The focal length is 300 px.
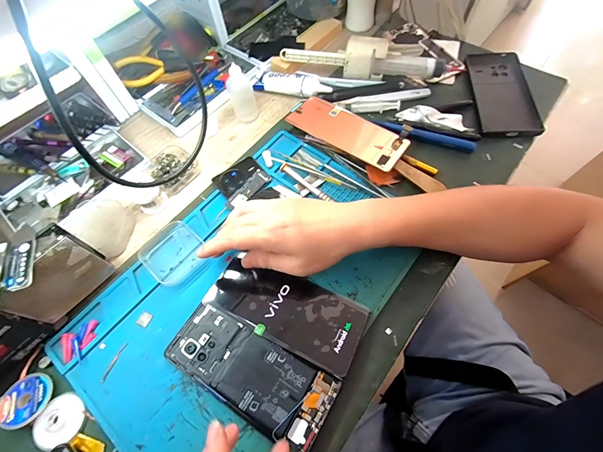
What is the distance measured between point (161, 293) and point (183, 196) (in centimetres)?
13.0

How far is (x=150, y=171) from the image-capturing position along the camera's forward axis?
413 millimetres

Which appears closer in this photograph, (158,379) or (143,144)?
(158,379)

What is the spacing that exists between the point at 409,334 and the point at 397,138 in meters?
0.248

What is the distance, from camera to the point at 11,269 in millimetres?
256

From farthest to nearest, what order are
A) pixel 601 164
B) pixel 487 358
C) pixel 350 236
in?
pixel 601 164 → pixel 487 358 → pixel 350 236

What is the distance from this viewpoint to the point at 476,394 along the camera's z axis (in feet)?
1.488

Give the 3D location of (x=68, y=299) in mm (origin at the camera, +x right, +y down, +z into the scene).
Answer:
(-245, 78, 314)

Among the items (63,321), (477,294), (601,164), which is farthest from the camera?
(601,164)

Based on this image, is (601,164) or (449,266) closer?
(449,266)

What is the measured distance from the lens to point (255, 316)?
1.007 ft

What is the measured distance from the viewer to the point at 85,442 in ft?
0.899

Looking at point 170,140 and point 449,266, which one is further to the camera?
point 170,140

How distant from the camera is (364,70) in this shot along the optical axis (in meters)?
0.449

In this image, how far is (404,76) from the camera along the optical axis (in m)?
0.458

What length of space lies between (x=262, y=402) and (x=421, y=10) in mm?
606

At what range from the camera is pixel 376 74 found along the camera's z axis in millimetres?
458

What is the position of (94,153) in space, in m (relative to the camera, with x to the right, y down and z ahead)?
(-0.303, -0.106, 0.437)

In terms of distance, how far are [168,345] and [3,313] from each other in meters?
0.141

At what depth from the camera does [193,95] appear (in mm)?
478

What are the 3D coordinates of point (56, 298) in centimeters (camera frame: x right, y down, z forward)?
(-24.7, 7.3, 30.1)

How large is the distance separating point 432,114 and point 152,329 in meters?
0.443

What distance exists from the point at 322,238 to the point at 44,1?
1.318 feet
